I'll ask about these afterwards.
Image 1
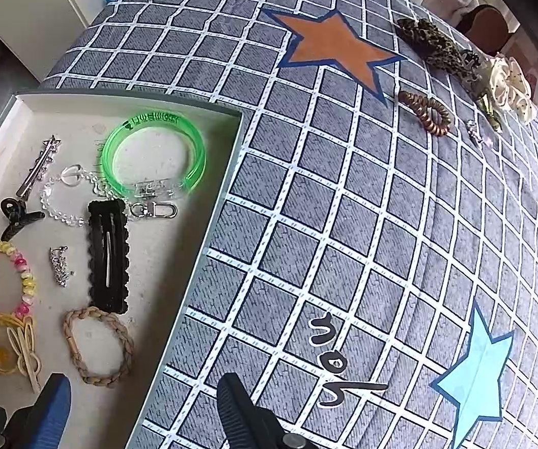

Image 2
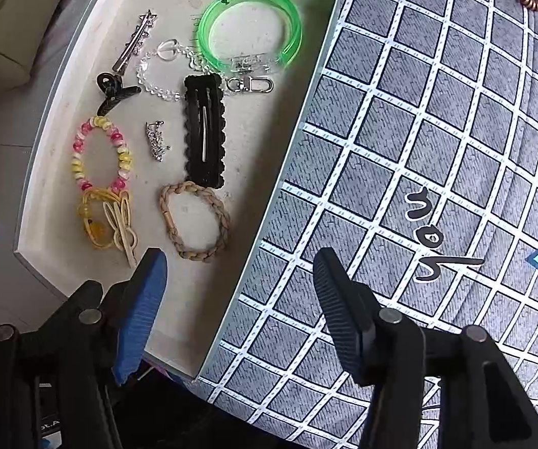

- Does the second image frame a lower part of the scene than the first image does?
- Yes
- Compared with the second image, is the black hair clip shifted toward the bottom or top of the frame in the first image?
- Bottom
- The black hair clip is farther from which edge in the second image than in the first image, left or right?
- Left
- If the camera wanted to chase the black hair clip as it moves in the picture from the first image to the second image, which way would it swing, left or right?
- Right
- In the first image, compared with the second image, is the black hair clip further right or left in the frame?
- Left
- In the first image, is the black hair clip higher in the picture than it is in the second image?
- No
